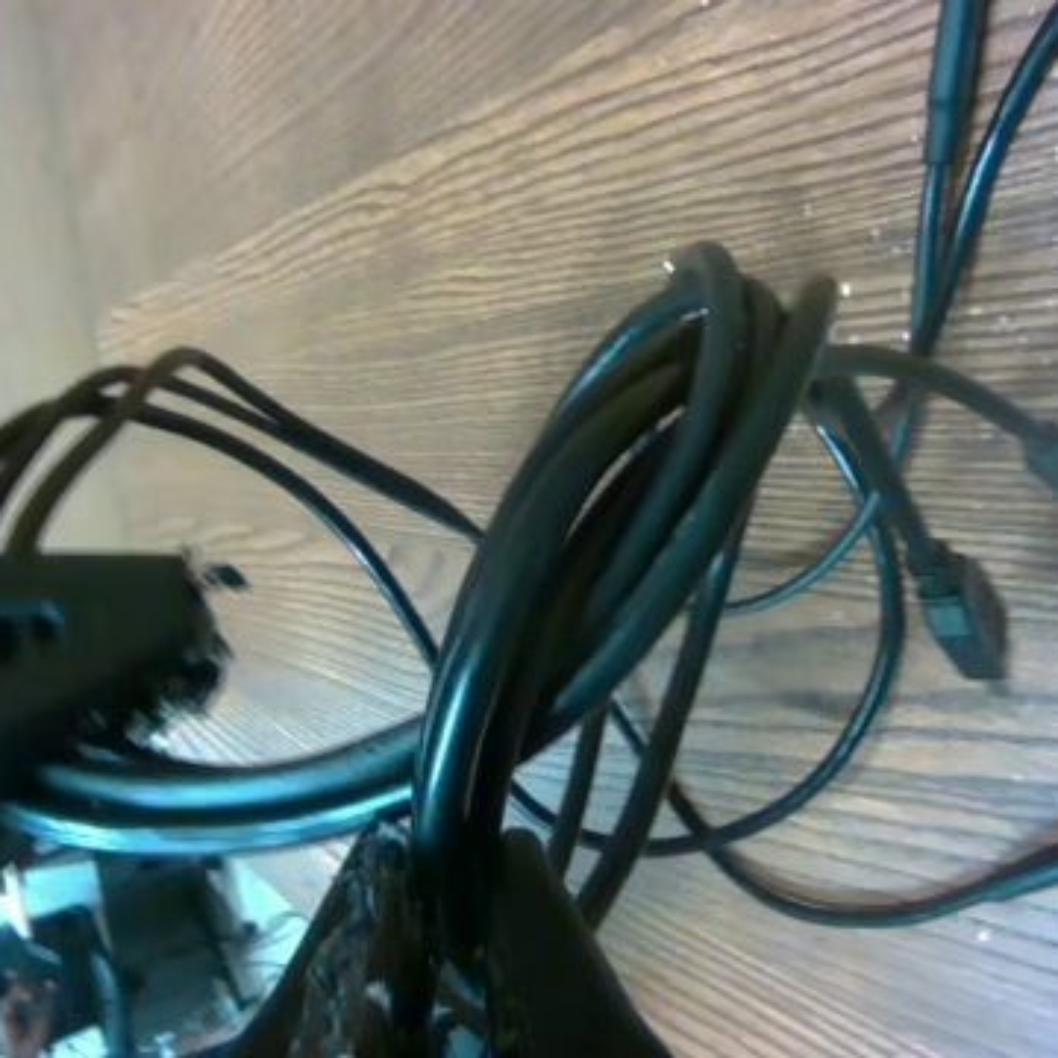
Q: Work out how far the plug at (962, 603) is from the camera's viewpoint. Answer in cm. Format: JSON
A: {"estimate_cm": 21.7}
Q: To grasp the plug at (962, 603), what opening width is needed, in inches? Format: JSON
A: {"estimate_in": 0.7}
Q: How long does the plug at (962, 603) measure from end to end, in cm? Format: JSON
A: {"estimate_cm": 3.1}
